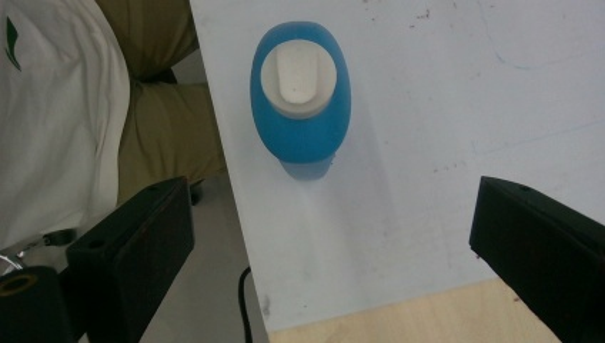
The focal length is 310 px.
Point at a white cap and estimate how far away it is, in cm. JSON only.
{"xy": [298, 67], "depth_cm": 12.3}
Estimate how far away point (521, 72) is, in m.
0.32
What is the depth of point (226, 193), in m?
1.00
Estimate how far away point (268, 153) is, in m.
0.32
